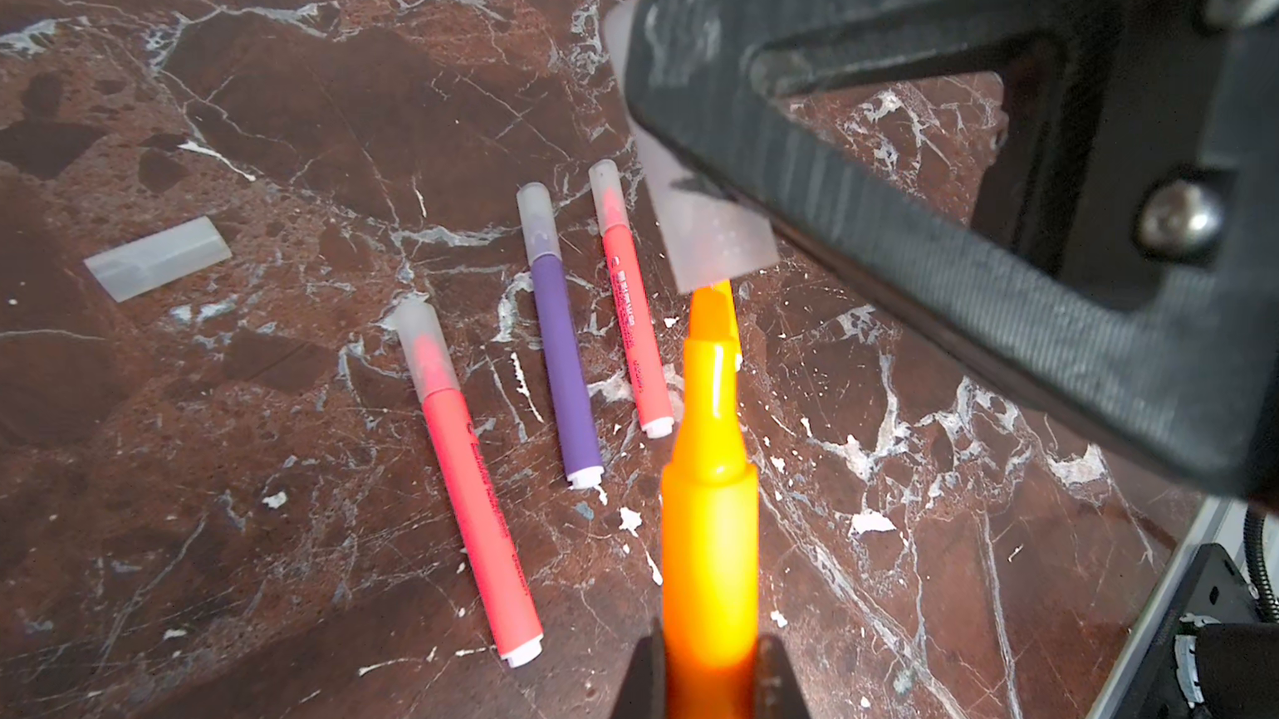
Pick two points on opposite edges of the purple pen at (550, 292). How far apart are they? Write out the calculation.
Physical span ≈ 13.6 cm
Edges: (530, 184), (587, 487)
Apparent span = √((587 - 530)² + (487 - 184)²) = 308 px
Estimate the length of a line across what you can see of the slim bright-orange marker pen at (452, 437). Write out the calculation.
Physical span ≈ 14.1 cm
Edges: (407, 298), (527, 662)
Apparent span = √((527 - 407)² + (662 - 298)²) = 383 px
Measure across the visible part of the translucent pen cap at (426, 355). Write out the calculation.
Physical span ≈ 4.2 cm
Edges: (403, 299), (441, 390)
Apparent span = √((441 - 403)² + (390 - 299)²) = 99 px
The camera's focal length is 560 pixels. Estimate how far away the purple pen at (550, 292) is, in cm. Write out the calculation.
Depth = focal length × physical span / apparent span = 560 × 13.6 / 308 = 24.7 cm
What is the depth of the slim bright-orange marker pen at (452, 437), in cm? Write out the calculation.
Depth = focal length × physical span / apparent span = 560 × 14.1 / 383 = 20.6 cm
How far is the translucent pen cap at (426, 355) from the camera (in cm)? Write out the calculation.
Depth = focal length × physical span / apparent span = 560 × 4.2 / 99 = 23.8 cm
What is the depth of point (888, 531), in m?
0.30
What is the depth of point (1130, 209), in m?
0.06
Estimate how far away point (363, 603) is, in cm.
19.5
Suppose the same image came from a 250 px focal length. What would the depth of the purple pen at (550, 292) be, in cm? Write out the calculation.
Depth = focal length × physical span / apparent span = 250 × 13.6 / 308 = 11.0 cm
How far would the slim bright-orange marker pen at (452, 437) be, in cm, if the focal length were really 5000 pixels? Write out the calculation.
Depth = focal length × physical span / apparent span = 5000 × 14.1 / 383 = 184.1 cm
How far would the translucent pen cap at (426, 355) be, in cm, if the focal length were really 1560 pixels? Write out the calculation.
Depth = focal length × physical span / apparent span = 1560 × 4.2 / 99 = 66.2 cm
